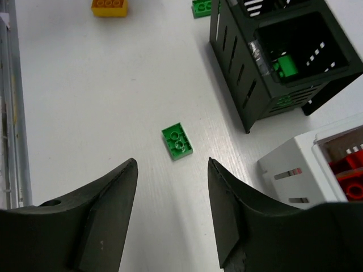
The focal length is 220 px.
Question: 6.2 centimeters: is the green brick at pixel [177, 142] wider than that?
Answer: nope

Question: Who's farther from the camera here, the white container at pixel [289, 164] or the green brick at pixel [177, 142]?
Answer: the green brick

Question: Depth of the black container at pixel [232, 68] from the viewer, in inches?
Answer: 12.5 inches

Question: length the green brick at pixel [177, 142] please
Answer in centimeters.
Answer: 5.2 centimeters

